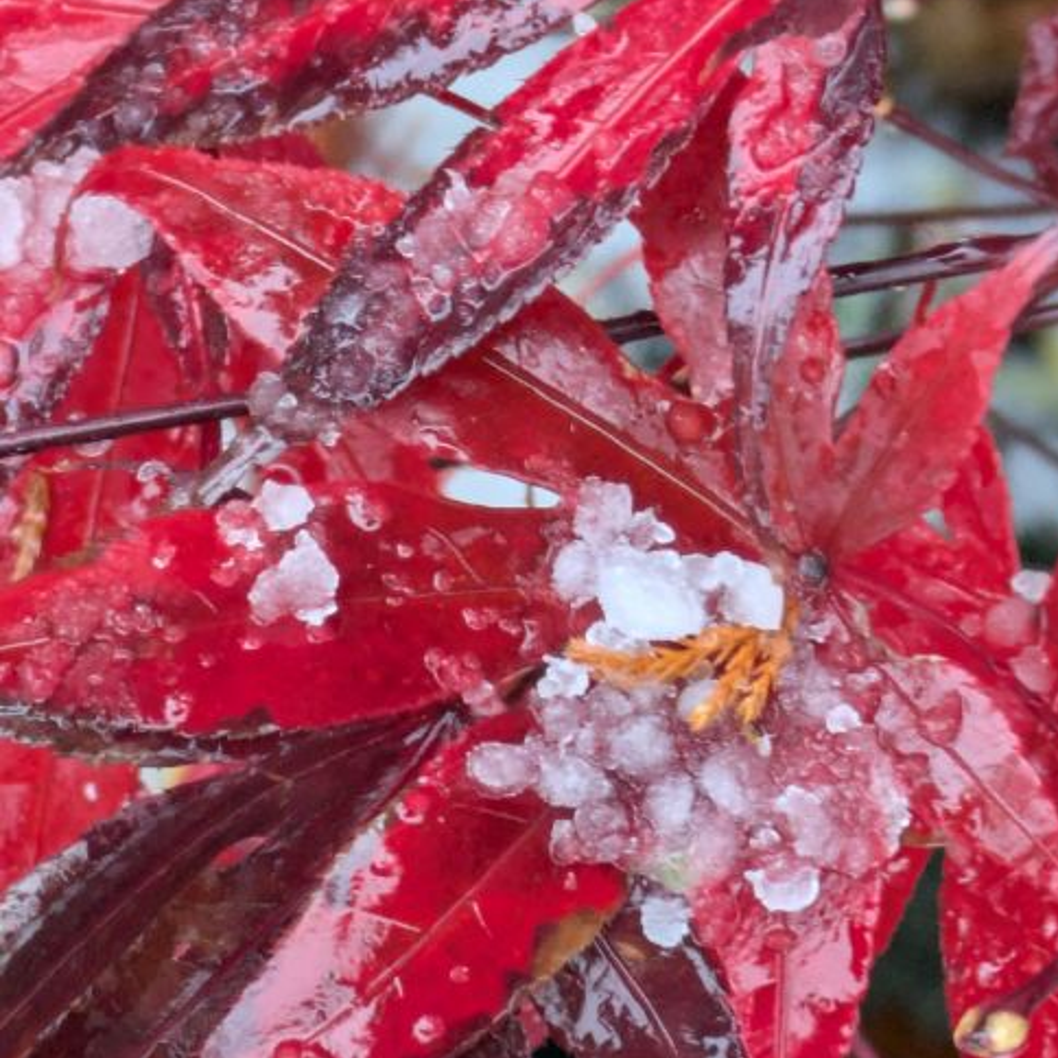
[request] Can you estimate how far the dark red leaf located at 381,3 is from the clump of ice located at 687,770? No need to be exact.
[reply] 6 cm
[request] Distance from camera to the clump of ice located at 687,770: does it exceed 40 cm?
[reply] No
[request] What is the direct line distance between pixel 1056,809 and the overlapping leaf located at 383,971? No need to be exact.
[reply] 5 cm
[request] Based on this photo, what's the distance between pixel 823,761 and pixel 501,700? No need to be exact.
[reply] 2 cm
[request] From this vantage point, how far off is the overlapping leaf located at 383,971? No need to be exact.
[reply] 15 cm
